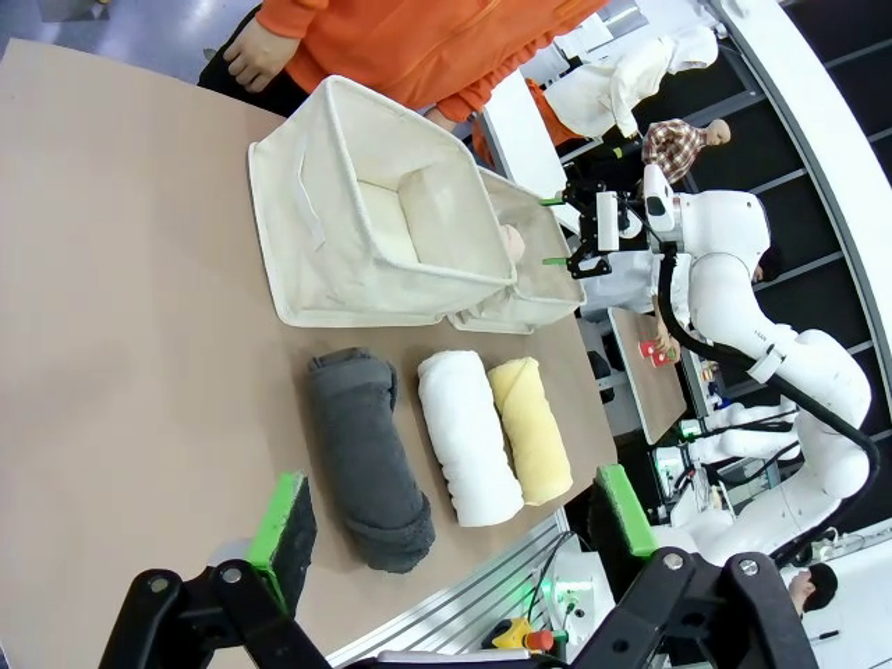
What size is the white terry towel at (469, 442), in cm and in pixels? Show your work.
True size ≈ 20.6 cm
Opposite edges: (442, 352), (493, 522)
Size in pixels = √((493 - 442)² + (522 - 352)²) = 177 px
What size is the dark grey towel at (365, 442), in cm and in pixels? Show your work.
True size ≈ 21.1 cm
Opposite edges: (342, 350), (398, 571)
Size in pixels = √((398 - 342)² + (571 - 350)²) = 228 px
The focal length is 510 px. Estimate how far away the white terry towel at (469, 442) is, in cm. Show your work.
Distance from the camera = focal length · true size / size in pixels = 510 · 20.6 / 177 = 59.4 cm
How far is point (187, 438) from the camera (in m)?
0.355
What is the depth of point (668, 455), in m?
1.933
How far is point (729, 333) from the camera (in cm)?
58.7
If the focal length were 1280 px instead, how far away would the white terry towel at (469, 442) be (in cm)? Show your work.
Distance from the camera = focal length · true size / size in pixels = 1280 · 20.6 / 177 = 149.0 cm
